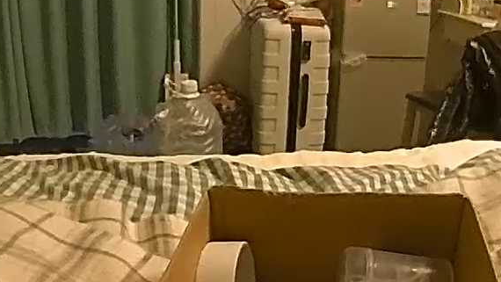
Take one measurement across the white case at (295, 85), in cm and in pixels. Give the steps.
Physical size ~ 29.8 cm
Endpoints: (251, 85), (328, 85)
Apparent size = 328 - 251 = 77 px
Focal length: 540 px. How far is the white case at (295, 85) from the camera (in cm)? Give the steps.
Depth = focal length * physical size / apparent size = 540 * 29.8 / 77 = 209.0 cm
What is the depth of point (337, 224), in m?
0.42
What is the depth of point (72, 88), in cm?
247.0
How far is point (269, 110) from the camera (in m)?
2.08
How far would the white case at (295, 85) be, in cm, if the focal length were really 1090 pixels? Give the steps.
Depth = focal length * physical size / apparent size = 1090 * 29.8 / 77 = 421.8 cm
